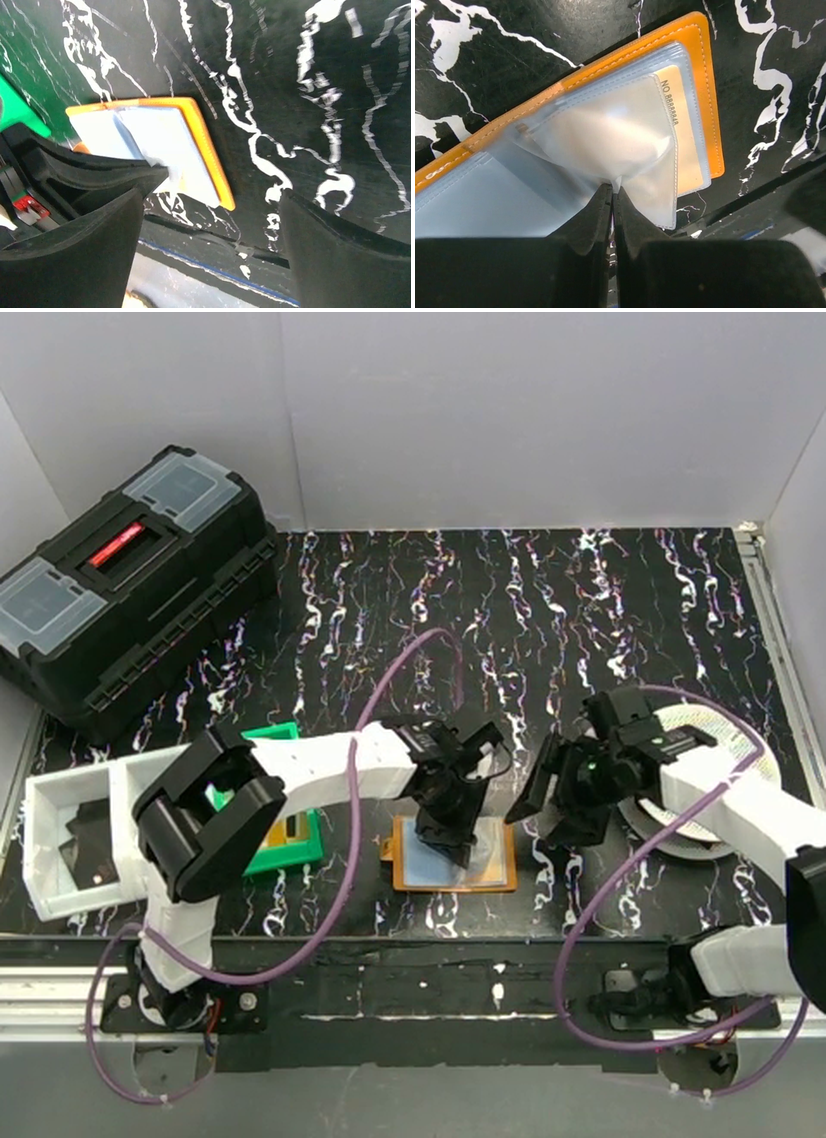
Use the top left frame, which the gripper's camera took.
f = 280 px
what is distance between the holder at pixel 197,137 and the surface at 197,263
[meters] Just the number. 0.251
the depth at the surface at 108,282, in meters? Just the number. 0.100
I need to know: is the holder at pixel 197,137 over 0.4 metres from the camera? no
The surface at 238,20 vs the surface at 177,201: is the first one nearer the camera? yes
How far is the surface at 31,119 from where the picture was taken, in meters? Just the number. 0.345
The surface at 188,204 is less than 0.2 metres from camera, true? no
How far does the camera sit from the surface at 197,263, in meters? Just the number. 0.387
